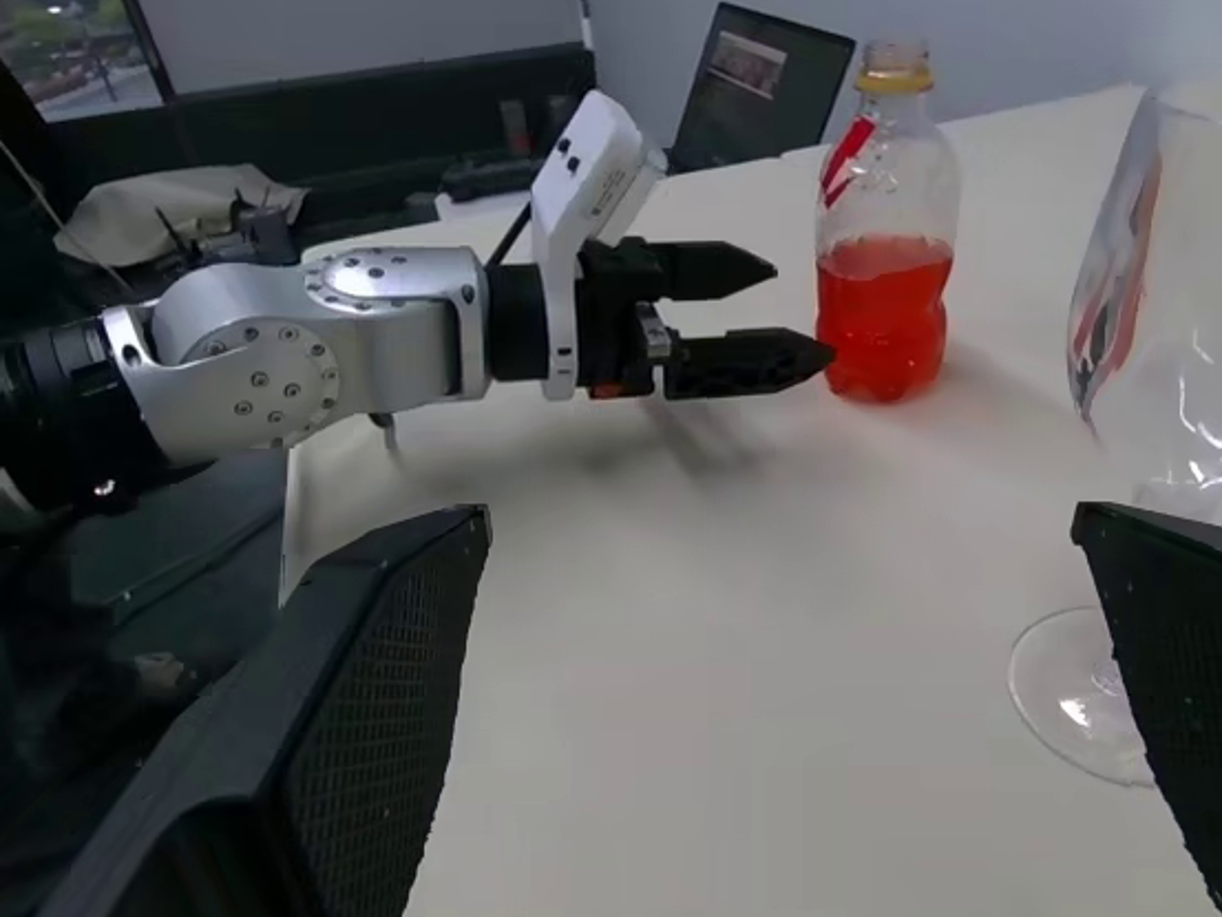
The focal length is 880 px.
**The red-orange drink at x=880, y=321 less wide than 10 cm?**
Yes

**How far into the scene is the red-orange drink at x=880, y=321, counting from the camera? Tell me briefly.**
Estimated at 39 cm.

